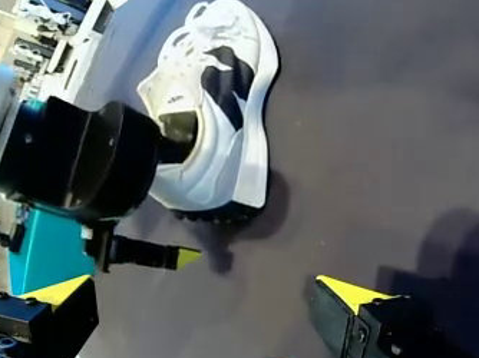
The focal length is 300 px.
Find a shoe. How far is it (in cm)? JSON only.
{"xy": [205, 92], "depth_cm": 27.6}
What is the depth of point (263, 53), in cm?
31.9
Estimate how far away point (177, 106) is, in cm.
28.2
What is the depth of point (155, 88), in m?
0.305
